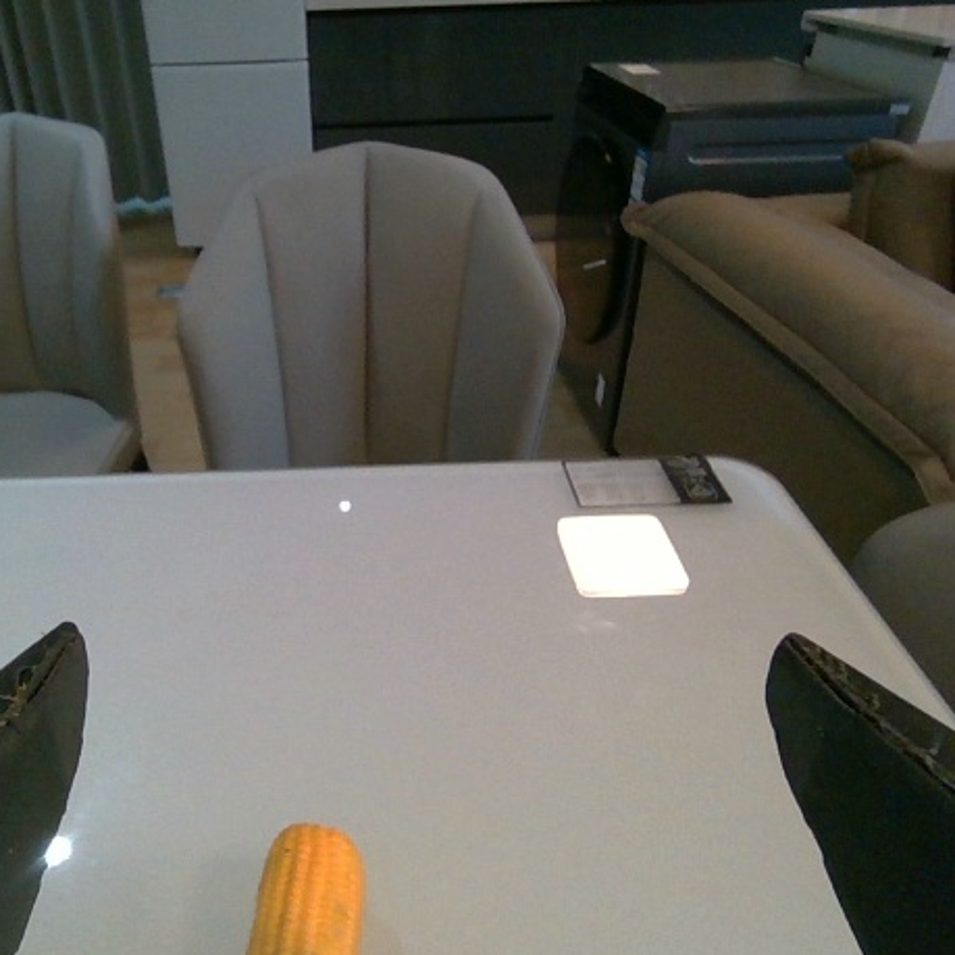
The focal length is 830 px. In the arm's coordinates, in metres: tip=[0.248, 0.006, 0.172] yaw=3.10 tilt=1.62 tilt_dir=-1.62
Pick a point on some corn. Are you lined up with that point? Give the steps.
Corn: pixel (311, 897)
Where the gripper would land if lowered vertically: below the image
Gap right in the image ≈ -0.037 m
Gap up in the image ≈ 0.161 m
Image right, in the arm's axes = (cos(yaw), sin(yaw)) = (cos(3.10), sin(3.10)) = (-0.999, 0.042)
Image up, in the arm's axes = (-sin(yaw), cos(yaw)) = (-0.042, -0.999)
Move = gap right · image right + gap up · image up = -0.037 · (-0.999, 0.042) + 0.161 · (-0.042, -0.999) = (0.030, -0.162) m
New position = tip + move = (0.248, 0.006) + (0.030, -0.162) = (0.278, -0.156) m
Length of the move = √(0.030² + (-0.162)²) = 0.165 m
Lined up (within 0.02 m)? 0.165 ≥ 0.02, so no
